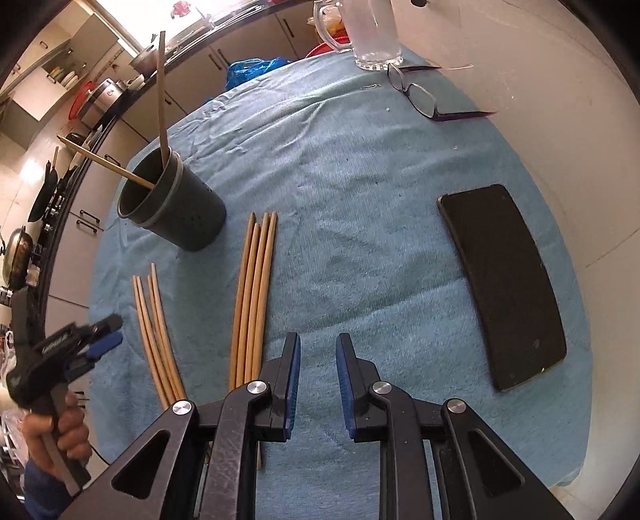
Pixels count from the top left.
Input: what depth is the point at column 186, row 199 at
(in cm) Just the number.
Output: 19.9
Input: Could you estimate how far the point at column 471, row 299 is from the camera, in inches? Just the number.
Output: 6.2
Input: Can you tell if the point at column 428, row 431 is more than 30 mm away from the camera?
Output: yes
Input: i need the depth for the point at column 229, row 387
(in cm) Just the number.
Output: 19.1
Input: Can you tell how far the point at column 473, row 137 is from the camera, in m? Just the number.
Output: 0.193
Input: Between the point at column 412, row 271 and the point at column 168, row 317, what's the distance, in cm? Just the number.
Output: 25.7
